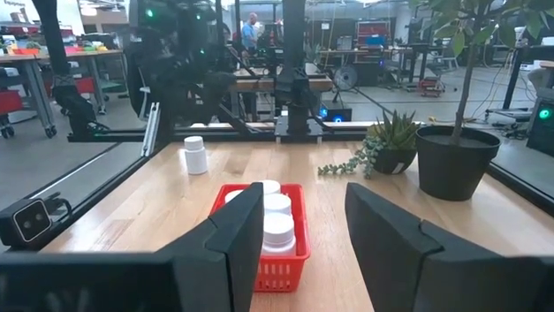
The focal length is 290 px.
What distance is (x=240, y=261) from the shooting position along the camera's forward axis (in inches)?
2.78

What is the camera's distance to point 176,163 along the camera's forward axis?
0.629 metres

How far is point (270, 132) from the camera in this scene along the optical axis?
2.498 feet

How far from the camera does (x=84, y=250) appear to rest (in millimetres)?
362

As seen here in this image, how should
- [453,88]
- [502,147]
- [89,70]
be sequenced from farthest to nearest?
[453,88] > [89,70] > [502,147]

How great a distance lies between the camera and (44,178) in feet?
7.676

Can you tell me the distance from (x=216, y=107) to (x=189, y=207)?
0.362m

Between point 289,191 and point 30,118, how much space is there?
195.22 inches

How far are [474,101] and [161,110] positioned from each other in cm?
413.9

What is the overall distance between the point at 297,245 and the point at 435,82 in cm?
482.8

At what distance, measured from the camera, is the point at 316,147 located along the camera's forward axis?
711 mm

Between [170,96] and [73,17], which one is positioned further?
[73,17]

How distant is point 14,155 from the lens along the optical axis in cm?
285.2

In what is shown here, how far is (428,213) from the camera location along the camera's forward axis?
0.432m

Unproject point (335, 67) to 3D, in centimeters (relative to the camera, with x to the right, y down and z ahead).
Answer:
(84.0, -127.3, 411.5)

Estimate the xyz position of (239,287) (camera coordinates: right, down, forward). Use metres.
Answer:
(-0.009, 0.033, 0.071)

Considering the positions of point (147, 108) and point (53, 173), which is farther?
point (53, 173)

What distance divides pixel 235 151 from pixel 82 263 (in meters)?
0.662

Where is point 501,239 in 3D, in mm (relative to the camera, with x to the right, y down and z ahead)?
(293, 110, 369)

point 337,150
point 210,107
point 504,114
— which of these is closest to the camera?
point 337,150

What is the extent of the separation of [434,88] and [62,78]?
4.703 metres

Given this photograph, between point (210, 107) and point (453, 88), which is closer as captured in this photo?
point (210, 107)

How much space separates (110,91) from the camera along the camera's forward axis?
438.1 centimetres
